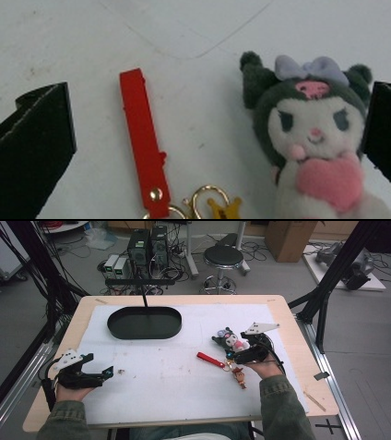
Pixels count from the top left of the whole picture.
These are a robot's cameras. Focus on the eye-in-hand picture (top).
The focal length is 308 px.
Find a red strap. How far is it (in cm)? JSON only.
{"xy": [142, 127], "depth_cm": 20.2}
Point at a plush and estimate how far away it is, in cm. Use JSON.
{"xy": [312, 146], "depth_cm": 15.8}
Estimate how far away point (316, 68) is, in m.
0.19
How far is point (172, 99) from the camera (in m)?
0.23
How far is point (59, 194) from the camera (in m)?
0.19
